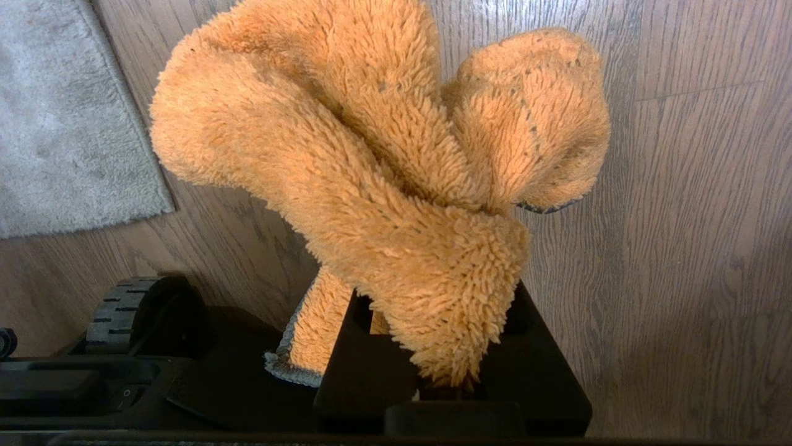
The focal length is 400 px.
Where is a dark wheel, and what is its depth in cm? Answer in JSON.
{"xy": [138, 296], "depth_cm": 43.3}
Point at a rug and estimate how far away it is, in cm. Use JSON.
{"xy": [81, 175], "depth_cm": 43.6}
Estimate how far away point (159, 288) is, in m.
0.461
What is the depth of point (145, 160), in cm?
44.3
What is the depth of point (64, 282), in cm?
53.4
